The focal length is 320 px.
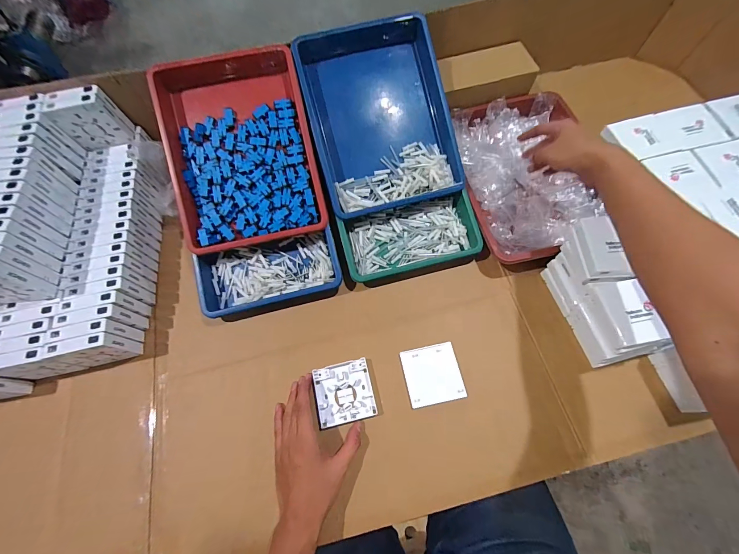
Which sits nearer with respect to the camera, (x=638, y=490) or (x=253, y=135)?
(x=253, y=135)

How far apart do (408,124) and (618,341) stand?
479mm

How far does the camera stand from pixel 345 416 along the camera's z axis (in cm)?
47.6

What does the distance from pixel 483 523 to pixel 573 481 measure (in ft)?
2.79

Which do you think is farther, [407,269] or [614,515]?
[614,515]

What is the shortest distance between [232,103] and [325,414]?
55.8 cm

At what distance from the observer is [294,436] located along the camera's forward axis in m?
0.43

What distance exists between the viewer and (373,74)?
57.7 cm

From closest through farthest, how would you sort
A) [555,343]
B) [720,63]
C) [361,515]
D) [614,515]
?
1. [361,515]
2. [555,343]
3. [720,63]
4. [614,515]

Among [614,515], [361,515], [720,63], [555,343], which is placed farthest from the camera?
[614,515]

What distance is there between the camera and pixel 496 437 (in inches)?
18.18

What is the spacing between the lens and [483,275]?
565mm

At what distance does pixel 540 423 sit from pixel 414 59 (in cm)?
64.8

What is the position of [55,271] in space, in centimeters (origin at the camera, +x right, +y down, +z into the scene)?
(-49.0, -0.9, 49.3)

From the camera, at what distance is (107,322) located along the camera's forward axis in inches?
18.64

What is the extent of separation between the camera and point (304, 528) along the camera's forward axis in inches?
15.10

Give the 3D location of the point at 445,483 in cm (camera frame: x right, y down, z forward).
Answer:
(10.8, 29.3, 44.8)

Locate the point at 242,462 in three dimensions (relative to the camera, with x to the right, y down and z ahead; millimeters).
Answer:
(-194, 284, 483)

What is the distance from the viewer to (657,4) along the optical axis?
652mm

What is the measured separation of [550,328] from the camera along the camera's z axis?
52.1cm

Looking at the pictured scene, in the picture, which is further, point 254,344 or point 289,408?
point 254,344

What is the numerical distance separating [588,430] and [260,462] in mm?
491
